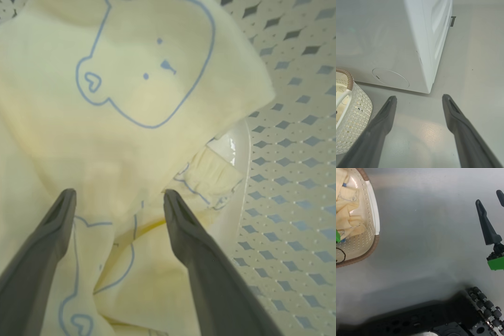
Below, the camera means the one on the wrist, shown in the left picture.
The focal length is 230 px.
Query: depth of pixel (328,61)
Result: 0.124m.
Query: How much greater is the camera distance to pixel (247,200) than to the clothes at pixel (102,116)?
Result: I'd say 0.072m.
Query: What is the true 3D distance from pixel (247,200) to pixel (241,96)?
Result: About 0.093m.
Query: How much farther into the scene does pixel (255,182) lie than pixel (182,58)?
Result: Something like 0.072m.
